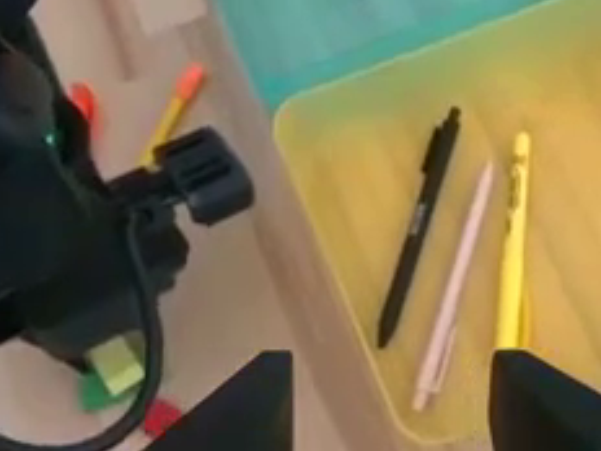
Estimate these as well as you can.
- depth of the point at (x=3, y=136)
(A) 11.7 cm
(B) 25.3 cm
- (B) 25.3 cm
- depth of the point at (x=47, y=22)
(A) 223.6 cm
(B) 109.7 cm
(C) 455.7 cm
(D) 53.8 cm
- (D) 53.8 cm
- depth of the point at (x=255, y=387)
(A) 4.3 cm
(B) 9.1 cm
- (B) 9.1 cm
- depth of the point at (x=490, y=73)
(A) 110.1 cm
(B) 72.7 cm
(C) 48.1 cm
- (C) 48.1 cm
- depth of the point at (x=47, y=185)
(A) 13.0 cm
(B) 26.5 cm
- (B) 26.5 cm
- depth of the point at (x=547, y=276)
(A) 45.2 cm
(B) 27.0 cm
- (A) 45.2 cm
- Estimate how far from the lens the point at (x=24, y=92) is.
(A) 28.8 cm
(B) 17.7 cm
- (A) 28.8 cm
